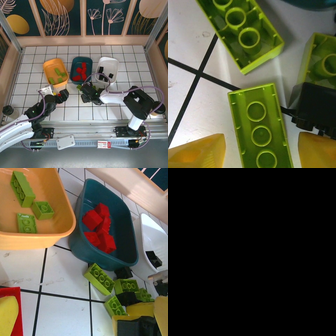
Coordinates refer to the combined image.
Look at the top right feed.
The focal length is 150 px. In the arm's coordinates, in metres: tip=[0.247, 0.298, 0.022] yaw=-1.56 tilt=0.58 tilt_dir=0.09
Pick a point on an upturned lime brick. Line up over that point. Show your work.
Upturned lime brick: at (261, 129)
Where the gripper would land: (261, 140)
Gap right in the image ~ 0.000 m
Gap up in the image ~ 0.006 m
Image right, in the arm's axes = (cos(yaw), sin(yaw)) = (cos(-1.56), sin(-1.56)) = (0.011, -1.000)
Image up, in the arm's axes = (-sin(yaw), cos(yaw)) = (1.000, 0.011)
Move = gap right * image right + gap up * image up = 0.000 * (0.011, -1.000) + 0.006 * (1.000, 0.011) = (0.006, 0.000) m
New position = tip + move = (0.247, 0.298) + (0.006, 0.000) = (0.253, 0.298) m
Length of the move = sqrt(0.006**2 + 0.000**2) = 0.006 m
Lined up already (within 0.02 m)? 0.006 < 0.02, so yes
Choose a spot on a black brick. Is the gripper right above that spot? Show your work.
Black brick: at (326, 107)
Where the gripper would land: (261, 140)
Gap right in the image ~ 0.035 m
Gap up in the image ~ 0.021 m
Image right, in the arm's axes = (cos(yaw), sin(yaw)) = (cos(-1.56), sin(-1.56)) = (0.011, -1.000)
Image up, in the arm's axes = (-sin(yaw), cos(yaw)) = (1.000, 0.011)
Move = gap right * image right + gap up * image up = 0.035 * (0.011, -1.000) + 0.021 * (1.000, 0.011) = (0.021, -0.035) m
New position = tip + move = (0.247, 0.298) + (0.021, -0.035) = (0.268, 0.263) m
Length of the move = sqrt(0.021**2 + (-0.035)**2) = 0.041 m
Lined up (within 0.02 m)? 0.041 >= 0.02, so no
